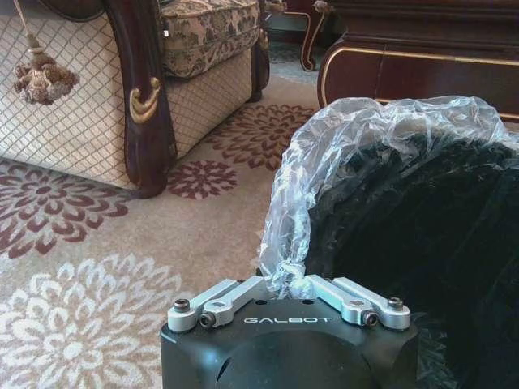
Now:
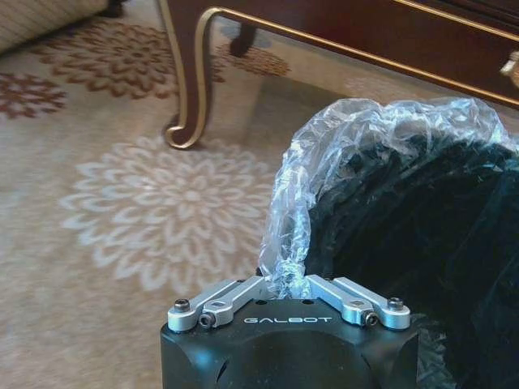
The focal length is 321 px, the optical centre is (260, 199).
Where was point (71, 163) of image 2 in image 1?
[251, 230]
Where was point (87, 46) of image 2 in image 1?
[242, 130]
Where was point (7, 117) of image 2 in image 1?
[201, 196]
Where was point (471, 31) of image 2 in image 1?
out of view
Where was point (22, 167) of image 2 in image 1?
[219, 235]
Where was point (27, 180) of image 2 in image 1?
[225, 245]
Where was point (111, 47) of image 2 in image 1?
[258, 127]
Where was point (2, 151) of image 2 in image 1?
[204, 223]
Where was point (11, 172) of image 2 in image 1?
[213, 239]
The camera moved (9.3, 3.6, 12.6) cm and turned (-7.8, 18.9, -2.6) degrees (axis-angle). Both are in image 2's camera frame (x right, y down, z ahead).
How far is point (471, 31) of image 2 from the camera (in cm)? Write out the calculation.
Same point in image 1: out of view, so can't triangulate
Depth ≈ 52.3 cm
